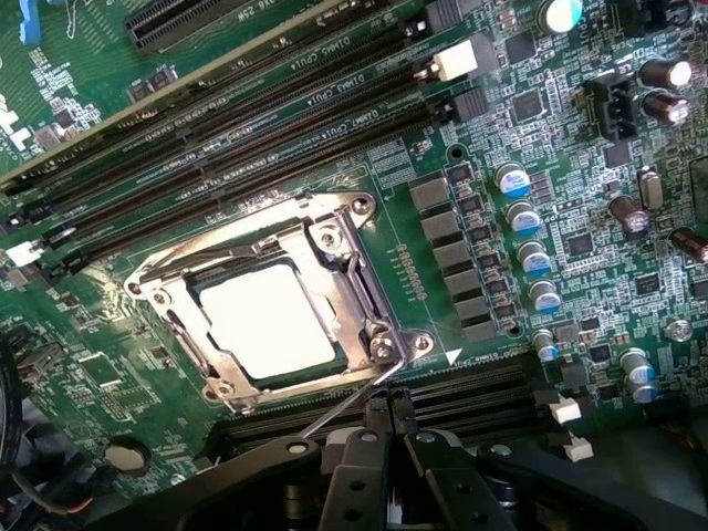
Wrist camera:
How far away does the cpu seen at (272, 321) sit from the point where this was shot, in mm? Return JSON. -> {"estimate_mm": 154}
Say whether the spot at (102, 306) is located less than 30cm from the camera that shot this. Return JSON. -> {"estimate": true}
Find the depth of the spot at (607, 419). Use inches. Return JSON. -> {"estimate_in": 6.5}
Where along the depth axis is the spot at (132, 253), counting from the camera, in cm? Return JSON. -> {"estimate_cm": 15.8}
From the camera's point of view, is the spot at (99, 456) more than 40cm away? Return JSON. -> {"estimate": false}
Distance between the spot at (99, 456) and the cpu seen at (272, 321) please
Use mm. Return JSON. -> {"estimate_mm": 147}
